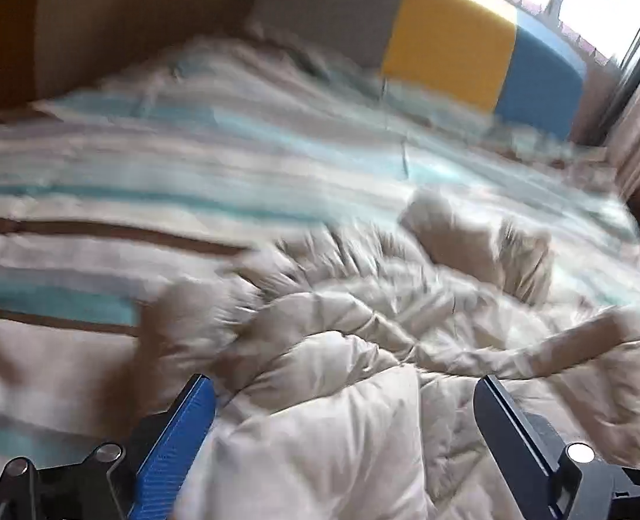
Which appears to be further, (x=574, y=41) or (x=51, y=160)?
(x=574, y=41)

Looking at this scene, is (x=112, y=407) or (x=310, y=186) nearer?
(x=112, y=407)

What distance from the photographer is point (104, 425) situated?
0.503 ft

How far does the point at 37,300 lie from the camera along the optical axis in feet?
0.618

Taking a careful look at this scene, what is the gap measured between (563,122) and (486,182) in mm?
724

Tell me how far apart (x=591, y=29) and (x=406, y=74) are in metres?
1.068

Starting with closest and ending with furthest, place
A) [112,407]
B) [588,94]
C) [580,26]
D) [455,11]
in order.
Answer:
[112,407]
[455,11]
[580,26]
[588,94]

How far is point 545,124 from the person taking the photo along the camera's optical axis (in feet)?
3.254

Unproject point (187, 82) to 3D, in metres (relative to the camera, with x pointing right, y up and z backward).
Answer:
(-0.224, 0.297, -0.528)

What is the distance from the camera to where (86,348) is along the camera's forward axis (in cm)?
18.0

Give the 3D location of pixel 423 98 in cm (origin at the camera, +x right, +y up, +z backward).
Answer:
(27.1, 44.2, -88.6)

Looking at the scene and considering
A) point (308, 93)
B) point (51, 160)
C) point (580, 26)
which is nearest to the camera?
point (51, 160)

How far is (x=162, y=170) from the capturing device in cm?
31.6

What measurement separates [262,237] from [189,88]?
0.376 meters

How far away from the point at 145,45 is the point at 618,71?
6.450ft

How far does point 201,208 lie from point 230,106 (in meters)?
0.290

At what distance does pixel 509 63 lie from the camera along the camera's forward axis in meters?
0.872

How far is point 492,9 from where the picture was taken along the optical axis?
31.45 inches

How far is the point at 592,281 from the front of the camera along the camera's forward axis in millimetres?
428

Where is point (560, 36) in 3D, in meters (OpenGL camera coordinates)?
(0.954, 0.951, -1.031)

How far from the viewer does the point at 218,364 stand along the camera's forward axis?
6.37 inches

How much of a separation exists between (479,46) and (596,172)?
1.800 ft
